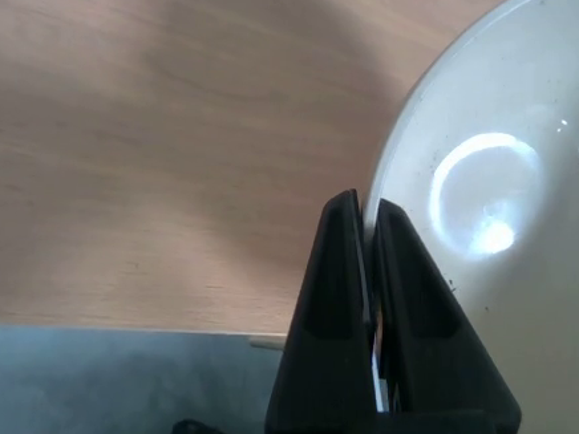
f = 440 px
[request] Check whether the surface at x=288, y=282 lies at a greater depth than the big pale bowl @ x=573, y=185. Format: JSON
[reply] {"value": true}
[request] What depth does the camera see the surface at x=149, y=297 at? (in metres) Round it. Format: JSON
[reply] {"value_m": 0.16}
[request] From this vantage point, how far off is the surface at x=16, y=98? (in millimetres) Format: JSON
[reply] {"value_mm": 161}
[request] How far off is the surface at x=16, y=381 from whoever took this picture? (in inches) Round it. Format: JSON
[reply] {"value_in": 31}
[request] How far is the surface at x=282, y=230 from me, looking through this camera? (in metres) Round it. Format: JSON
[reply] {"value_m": 0.19}
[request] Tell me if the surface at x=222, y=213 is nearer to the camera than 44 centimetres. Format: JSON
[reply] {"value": true}
